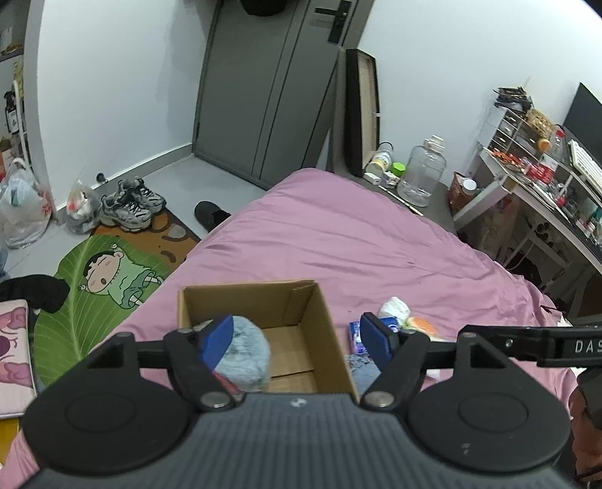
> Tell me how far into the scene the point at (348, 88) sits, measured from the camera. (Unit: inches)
28.0 in
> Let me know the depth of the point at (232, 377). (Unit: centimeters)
25.0 cm
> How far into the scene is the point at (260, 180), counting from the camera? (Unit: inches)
57.8 in
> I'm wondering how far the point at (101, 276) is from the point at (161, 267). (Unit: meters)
0.238 m
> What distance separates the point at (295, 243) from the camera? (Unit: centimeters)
49.5 cm
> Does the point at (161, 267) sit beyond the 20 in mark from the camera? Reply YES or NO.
YES
